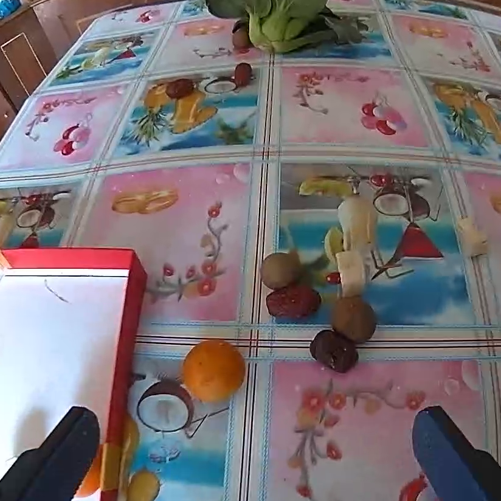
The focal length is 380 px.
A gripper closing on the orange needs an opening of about 3.2 centimetres.
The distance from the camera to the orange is 17.9 centimetres.
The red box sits 20.7 centimetres from the camera.
